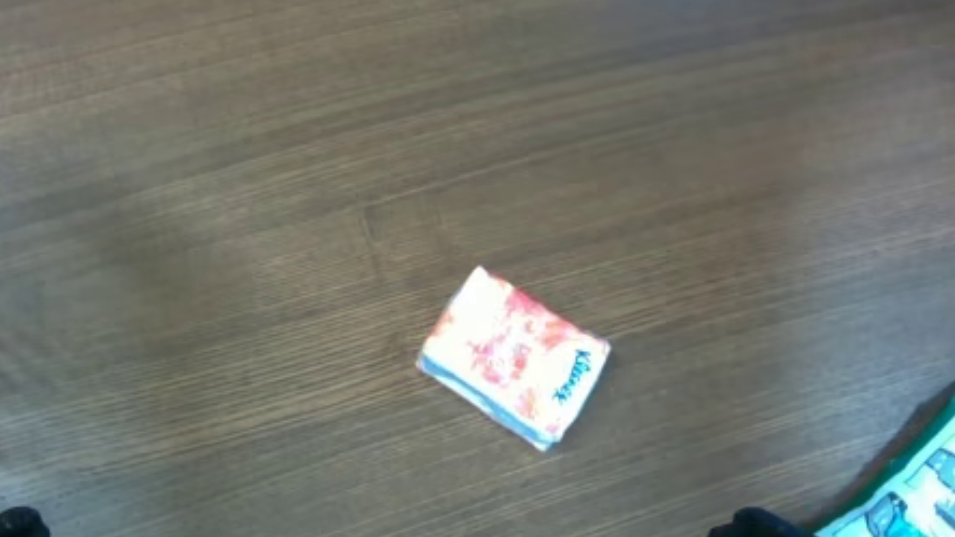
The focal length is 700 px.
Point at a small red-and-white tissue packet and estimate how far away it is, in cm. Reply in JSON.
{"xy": [507, 352], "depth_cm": 31.6}
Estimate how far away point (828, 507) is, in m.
0.327
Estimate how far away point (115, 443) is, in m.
0.316
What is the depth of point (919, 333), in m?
0.362
